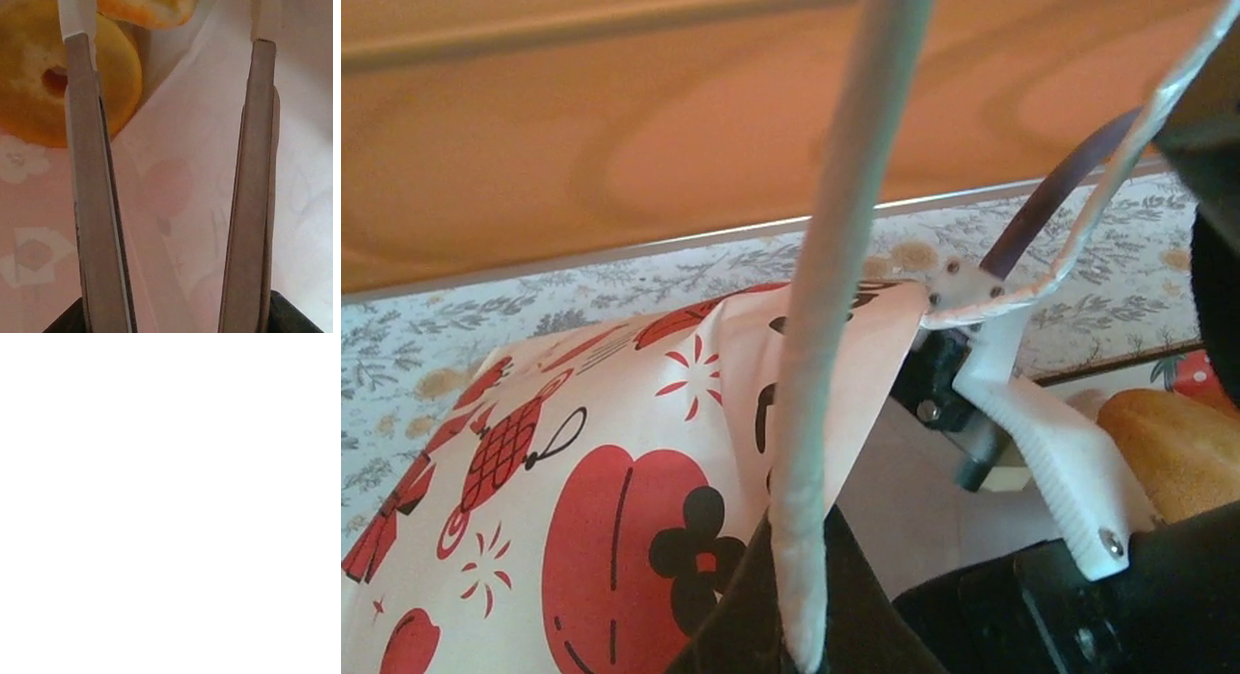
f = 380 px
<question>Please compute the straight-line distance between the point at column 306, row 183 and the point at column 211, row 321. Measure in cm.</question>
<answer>10.7 centimeters.</answer>
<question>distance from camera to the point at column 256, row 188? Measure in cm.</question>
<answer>9.3 centimeters.</answer>
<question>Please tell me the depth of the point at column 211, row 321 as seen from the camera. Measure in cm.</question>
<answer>22.6 centimeters.</answer>
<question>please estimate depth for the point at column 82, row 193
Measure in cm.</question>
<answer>8.9 centimeters.</answer>
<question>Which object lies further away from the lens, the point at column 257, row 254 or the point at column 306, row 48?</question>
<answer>The point at column 306, row 48.</answer>
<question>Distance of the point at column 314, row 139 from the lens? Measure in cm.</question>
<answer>17.4 centimeters.</answer>
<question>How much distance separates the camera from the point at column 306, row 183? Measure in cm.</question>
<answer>17.9 centimeters.</answer>
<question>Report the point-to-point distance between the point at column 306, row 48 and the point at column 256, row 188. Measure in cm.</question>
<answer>10.7 centimeters.</answer>
